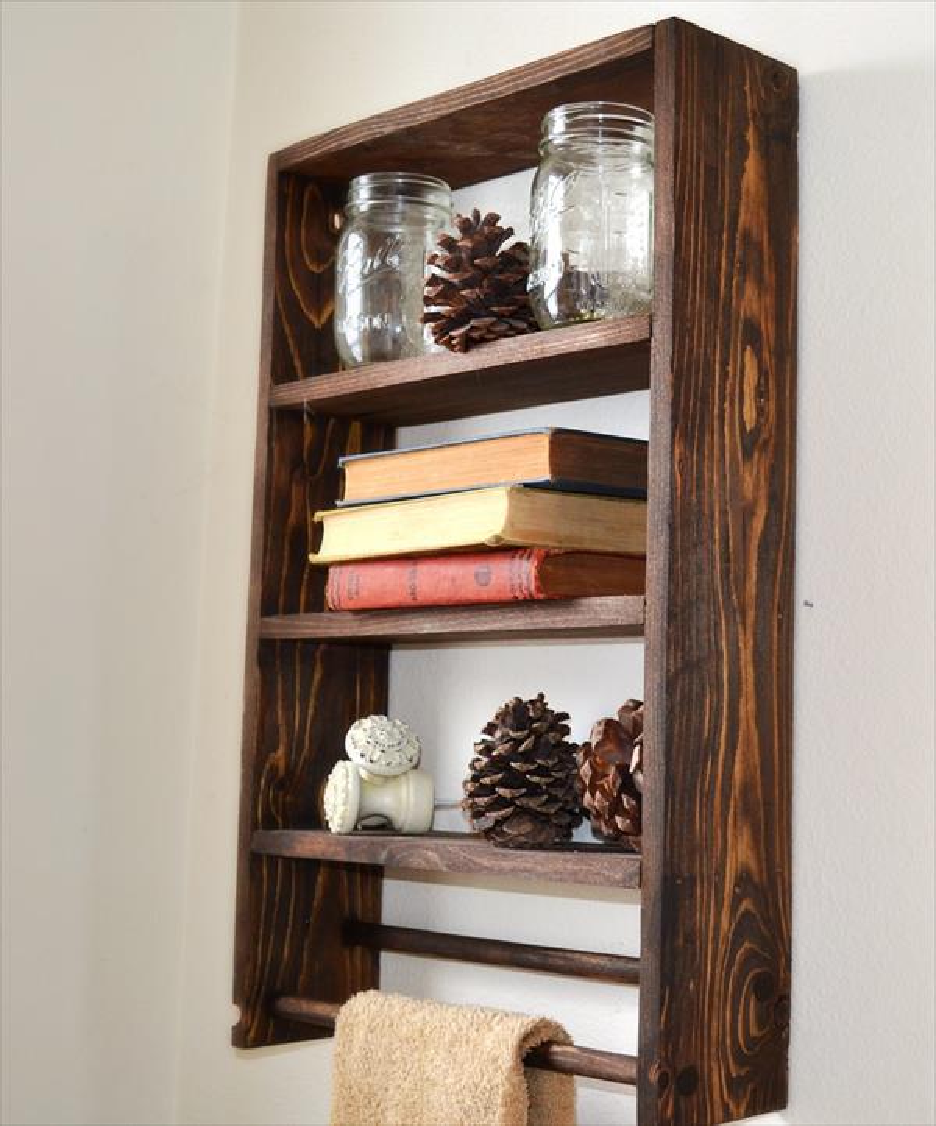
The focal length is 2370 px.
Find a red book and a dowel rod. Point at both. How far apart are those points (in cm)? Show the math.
Red book: at (479, 579), depth ≈ 135.4 cm
Dowel rod: at (534, 1059), depth ≈ 133.4 cm
Gap across the image ≈ 27.3 cm
Depth gap = 135.4 − 133.4 = 2.0 cm
Straight-line distance = √(gap across the image² + depth gap²) = √(27.3² + 2.0²) = 27.4 cm
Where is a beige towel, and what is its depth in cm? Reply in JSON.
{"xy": [443, 1065], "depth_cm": 136.5}
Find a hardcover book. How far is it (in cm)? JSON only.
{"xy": [484, 523], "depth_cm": 133.8}
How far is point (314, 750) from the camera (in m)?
1.525
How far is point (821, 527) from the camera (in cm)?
133.9
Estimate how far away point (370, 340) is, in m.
1.478
